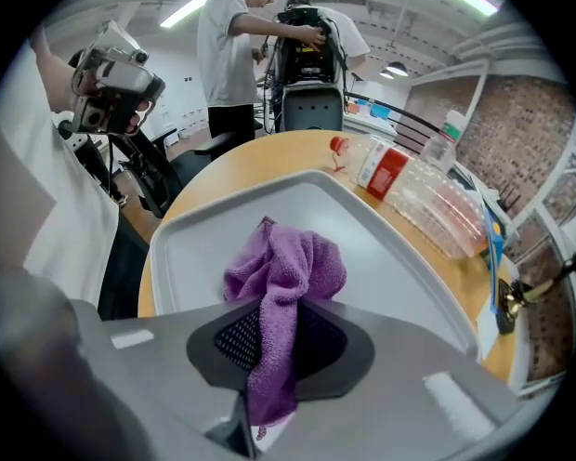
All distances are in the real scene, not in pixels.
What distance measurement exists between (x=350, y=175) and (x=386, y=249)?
0.536ft

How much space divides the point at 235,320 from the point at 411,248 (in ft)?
0.634

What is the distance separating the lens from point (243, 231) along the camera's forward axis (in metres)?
0.160

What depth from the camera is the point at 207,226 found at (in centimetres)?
16.0

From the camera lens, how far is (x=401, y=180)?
0.558ft

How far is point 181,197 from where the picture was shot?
0.676 ft

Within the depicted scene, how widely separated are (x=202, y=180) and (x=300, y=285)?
26.4cm

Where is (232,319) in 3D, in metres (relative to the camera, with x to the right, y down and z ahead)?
(-0.030, 0.048, 0.066)

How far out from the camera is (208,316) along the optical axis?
0.207ft

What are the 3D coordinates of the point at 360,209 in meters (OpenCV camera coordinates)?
(0.099, -0.029, 0.179)

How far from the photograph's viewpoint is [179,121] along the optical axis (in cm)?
220.8

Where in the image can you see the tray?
[190,244]

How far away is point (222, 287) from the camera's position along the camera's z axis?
12.2 centimetres

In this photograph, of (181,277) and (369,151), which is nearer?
(181,277)

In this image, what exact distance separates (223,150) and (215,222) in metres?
0.574

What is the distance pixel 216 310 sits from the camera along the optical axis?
0.071 m

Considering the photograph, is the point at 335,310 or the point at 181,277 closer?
the point at 335,310

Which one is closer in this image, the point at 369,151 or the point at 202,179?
the point at 369,151
